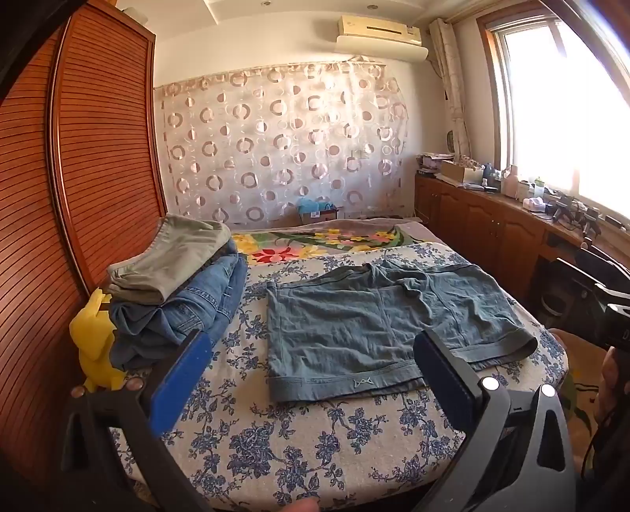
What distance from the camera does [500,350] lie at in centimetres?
25.2

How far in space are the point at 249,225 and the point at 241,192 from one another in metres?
0.33

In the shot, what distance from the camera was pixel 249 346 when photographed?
32.8 cm

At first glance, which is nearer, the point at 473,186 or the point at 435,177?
the point at 473,186

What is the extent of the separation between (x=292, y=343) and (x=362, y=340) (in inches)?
3.85

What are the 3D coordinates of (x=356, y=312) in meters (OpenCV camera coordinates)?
(0.066, 0.078, 0.363)

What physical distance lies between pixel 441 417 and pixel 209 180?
2.28m

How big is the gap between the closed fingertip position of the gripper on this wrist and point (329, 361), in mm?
186

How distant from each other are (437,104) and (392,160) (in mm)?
867

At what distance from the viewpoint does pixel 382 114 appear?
187.6 cm

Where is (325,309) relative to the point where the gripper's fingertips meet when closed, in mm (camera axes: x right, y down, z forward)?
(19, 42, 251)

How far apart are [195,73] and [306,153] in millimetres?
1356

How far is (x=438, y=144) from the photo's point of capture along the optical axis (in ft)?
6.73

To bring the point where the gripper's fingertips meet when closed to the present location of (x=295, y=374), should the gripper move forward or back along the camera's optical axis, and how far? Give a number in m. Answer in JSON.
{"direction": "forward", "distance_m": 0.131}

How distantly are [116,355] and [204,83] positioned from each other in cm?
229.9

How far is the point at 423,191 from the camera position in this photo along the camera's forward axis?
6.910 feet

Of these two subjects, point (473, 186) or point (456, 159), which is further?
point (456, 159)

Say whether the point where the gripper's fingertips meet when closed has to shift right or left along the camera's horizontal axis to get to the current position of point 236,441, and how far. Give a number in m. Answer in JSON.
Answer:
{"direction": "left", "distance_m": 0.081}

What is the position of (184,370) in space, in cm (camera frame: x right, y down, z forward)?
(-4.9, 4.1, 7.6)

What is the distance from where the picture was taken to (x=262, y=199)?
2131 mm

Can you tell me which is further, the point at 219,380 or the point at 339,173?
the point at 339,173

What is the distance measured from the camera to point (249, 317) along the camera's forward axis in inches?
15.32

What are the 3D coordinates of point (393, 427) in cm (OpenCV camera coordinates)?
(8.5, 17.5, 20.2)

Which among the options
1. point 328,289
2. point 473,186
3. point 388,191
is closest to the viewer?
point 328,289

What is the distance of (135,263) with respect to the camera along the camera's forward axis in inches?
11.60

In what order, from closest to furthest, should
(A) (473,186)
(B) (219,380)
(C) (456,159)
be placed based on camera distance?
(B) (219,380)
(A) (473,186)
(C) (456,159)

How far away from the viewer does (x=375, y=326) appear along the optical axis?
33.9 cm
